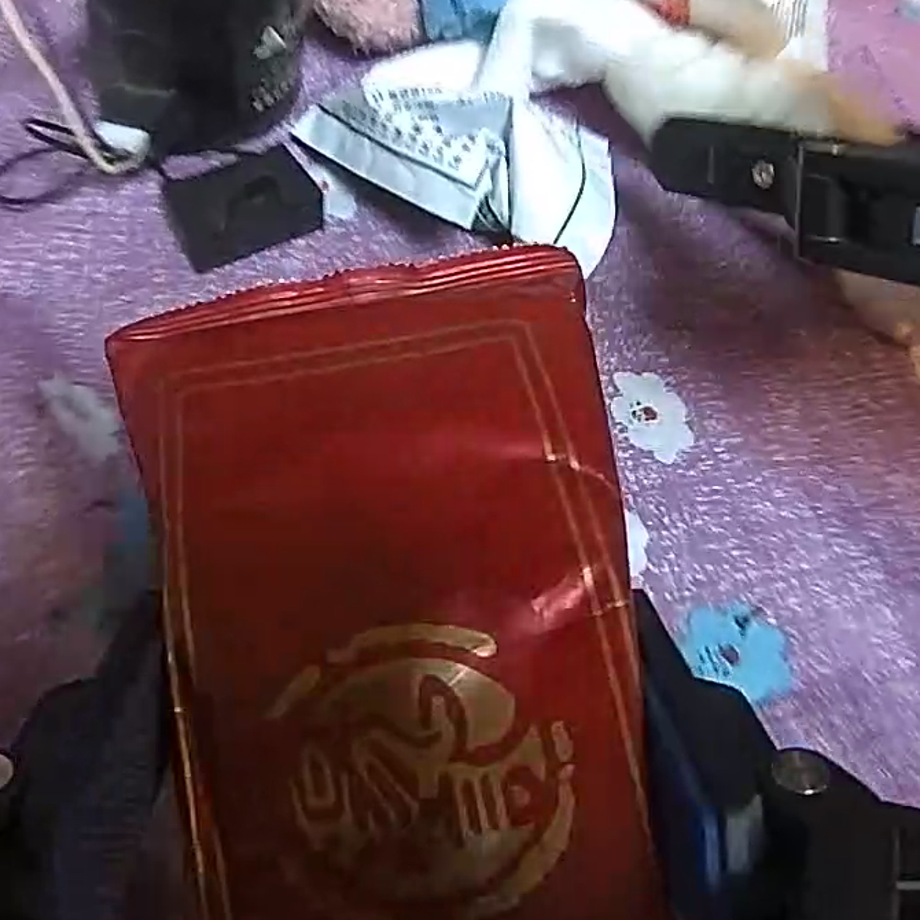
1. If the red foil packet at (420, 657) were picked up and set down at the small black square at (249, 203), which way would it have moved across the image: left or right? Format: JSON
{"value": "left"}
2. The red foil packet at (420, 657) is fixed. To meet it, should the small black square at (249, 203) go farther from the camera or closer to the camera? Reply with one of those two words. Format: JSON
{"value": "closer"}
